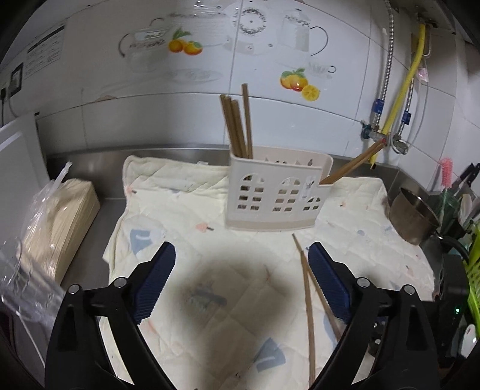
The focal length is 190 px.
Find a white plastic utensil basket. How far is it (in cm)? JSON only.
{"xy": [275, 191], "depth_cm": 29.4}
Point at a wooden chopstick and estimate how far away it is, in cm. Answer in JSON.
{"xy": [379, 145], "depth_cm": 23.7}
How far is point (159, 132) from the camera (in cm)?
33.8
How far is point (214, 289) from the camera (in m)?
0.233
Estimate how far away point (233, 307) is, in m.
0.214
